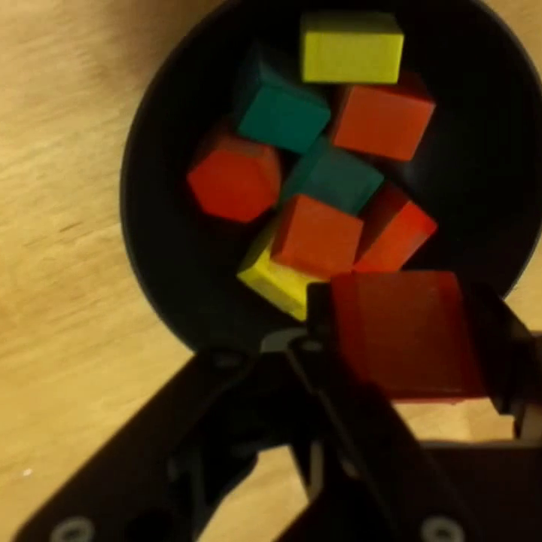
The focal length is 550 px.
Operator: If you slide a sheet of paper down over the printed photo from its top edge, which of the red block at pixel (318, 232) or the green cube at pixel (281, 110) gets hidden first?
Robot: the green cube
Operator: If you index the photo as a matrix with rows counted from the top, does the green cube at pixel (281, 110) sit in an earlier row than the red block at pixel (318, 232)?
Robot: yes
